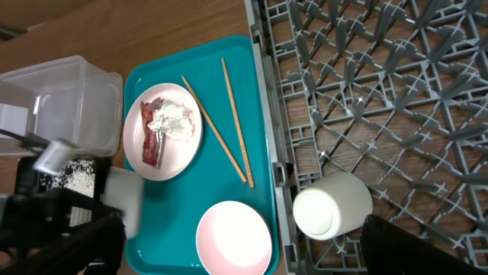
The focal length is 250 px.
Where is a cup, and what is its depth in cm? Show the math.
Location: (332, 205)
Edge pixels: (318, 180), (345, 232)
Span in pixels = sqrt((345 - 318)**2 + (232 - 180)**2) = 59 px
True span ~ 6.1 cm
Depth = focal length * true span / span in pixels = 250 * 6.1 / 59 = 25.8 cm
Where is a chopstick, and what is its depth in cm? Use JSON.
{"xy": [199, 103], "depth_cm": 46.4}
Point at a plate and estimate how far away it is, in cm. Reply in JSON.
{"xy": [180, 150], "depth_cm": 46.5}
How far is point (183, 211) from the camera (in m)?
0.450
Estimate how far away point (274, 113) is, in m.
0.336
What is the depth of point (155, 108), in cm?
46.9
